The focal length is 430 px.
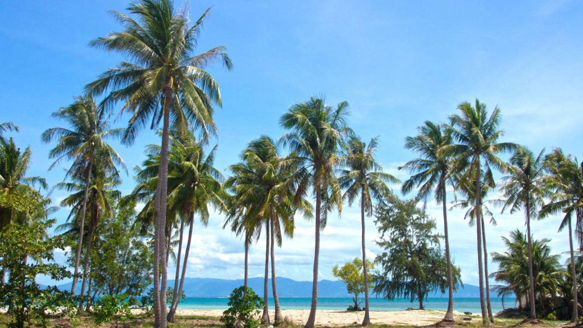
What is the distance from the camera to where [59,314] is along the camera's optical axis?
12.4 metres

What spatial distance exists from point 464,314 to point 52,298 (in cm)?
3544

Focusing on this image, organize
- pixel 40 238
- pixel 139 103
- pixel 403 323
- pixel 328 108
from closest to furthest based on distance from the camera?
pixel 40 238 < pixel 139 103 < pixel 328 108 < pixel 403 323

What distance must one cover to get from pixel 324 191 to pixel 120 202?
16313mm

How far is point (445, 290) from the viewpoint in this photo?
3897 centimetres

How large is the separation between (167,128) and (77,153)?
443 inches

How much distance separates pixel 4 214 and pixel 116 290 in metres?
11.1

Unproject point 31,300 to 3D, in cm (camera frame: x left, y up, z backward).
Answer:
(701, -369, -1159)

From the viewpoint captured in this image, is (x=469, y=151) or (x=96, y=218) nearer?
(x=469, y=151)

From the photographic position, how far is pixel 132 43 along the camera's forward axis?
1569 centimetres

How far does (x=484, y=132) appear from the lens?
2542cm

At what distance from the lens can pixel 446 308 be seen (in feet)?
223

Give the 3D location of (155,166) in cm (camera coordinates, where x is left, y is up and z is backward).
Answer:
(832, -16, -2623)

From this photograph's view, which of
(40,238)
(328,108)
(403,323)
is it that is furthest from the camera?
(403,323)

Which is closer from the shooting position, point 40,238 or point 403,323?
point 40,238

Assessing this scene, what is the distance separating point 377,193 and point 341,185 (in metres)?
2.31

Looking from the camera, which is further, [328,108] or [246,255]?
[246,255]

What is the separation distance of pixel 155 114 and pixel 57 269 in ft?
24.8

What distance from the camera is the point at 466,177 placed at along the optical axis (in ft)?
84.7

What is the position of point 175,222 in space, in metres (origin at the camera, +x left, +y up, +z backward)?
(7.56, -3.79, -27.94)

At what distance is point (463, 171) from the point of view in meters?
26.5

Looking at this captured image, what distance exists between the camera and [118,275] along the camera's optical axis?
31.6 metres

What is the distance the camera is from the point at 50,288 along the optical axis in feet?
39.6
